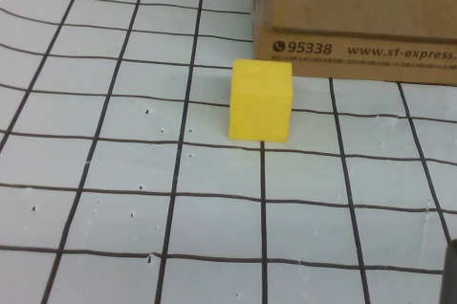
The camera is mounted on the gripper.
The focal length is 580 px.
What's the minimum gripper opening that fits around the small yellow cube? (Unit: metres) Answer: 0.036
